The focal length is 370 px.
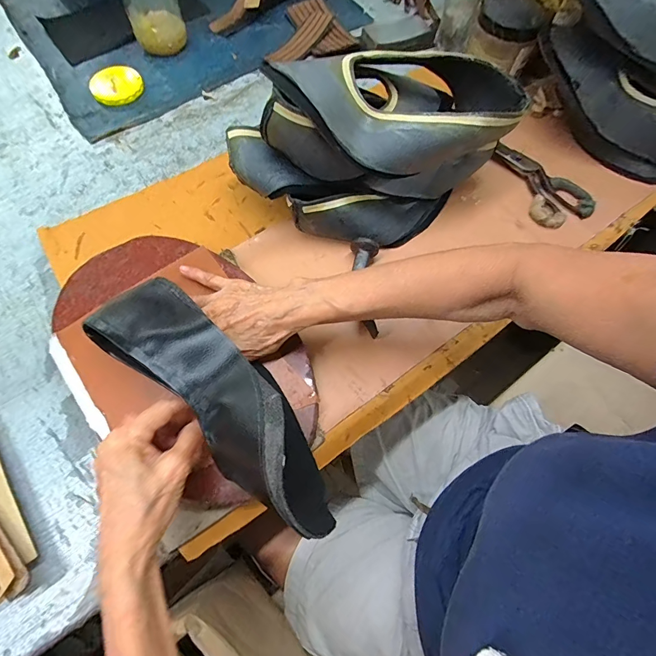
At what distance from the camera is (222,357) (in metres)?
0.299

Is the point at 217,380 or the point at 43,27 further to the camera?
the point at 43,27

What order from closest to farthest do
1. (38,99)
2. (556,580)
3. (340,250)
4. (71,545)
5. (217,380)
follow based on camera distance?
1. (556,580)
2. (217,380)
3. (71,545)
4. (340,250)
5. (38,99)

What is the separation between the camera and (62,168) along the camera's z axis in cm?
48.9

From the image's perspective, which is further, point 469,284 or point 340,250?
point 340,250

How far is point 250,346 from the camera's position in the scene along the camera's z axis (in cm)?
34.1

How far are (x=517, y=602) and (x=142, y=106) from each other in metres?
0.682

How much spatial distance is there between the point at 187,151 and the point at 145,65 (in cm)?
18.9

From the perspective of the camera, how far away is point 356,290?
31.9 cm

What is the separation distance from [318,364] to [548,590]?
0.836 feet

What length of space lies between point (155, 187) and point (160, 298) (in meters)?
0.226

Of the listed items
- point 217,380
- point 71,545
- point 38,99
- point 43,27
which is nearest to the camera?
point 217,380

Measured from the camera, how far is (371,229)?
0.431m

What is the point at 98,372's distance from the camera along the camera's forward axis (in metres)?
0.354

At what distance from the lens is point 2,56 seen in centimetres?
56.7

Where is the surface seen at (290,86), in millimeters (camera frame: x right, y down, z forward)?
(-35, -223, 345)

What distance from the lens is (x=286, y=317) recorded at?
0.332 meters

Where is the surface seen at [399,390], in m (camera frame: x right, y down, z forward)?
(0.074, 0.065, 0.386)

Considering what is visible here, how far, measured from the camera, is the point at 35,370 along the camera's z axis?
15.00 inches

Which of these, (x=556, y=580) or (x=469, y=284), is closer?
(x=556, y=580)

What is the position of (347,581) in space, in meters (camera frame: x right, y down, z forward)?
(0.023, 0.300, 0.442)

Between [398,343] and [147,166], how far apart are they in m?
0.402

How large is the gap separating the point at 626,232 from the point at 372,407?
0.412 metres
